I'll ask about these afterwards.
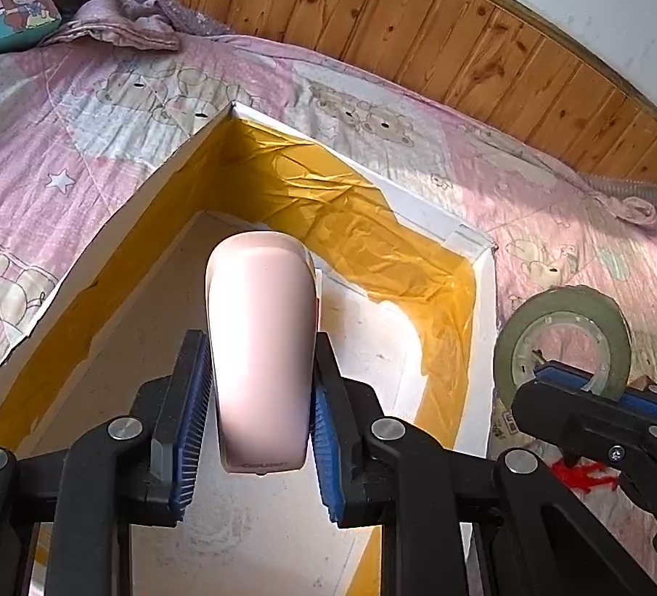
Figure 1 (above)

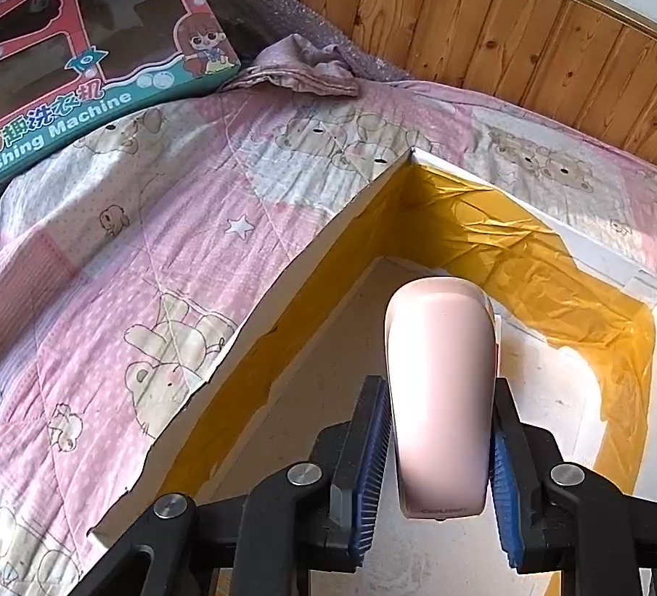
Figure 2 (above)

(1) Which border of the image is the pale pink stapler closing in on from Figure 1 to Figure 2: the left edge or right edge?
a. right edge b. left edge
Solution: a. right edge
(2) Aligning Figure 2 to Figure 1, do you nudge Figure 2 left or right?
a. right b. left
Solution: b. left
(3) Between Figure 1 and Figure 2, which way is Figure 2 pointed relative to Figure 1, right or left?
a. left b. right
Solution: a. left
